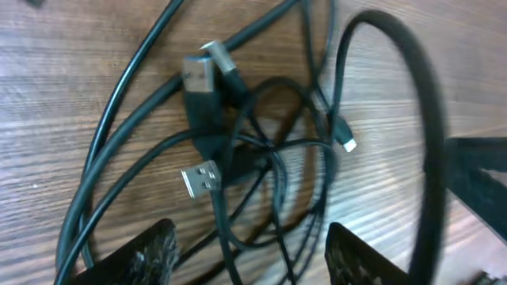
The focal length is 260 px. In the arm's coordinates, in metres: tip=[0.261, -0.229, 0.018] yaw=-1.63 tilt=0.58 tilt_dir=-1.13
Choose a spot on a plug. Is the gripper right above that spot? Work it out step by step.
Plug: pixel (200, 178)
Going straight down, the gripper lands at: (221, 205)
Gap right in the picture ≈ -0.013 m
Gap up in the picture ≈ 0.019 m
Picture right, in the arm's axes = (cos(yaw), sin(yaw)) = (cos(-1.63), sin(-1.63)) = (-0.059, -0.998)
Picture up, in the arm's axes = (-sin(yaw), cos(yaw)) = (0.998, -0.059)
Move = gap right × picture right + gap up × picture up = -0.013 × (-0.059, -0.998) + 0.019 × (0.998, -0.059) = (0.020, 0.012) m
Target = tip + move = (0.261, -0.229) + (0.020, 0.012) = (0.281, -0.217) m
Length of the move = √(0.020² + 0.012²) = 0.023 m
Lined up (within 0.02 m)? 0.023 ≥ 0.02, so no
